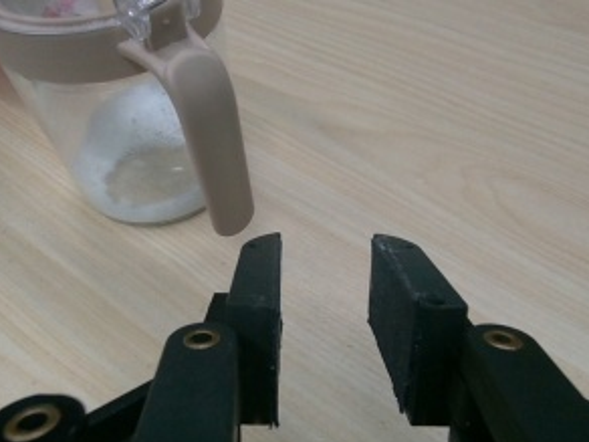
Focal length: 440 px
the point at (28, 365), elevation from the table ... 0.0 cm
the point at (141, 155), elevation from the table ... 4.2 cm
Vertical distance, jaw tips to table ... 6.1 cm
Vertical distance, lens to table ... 15.8 cm
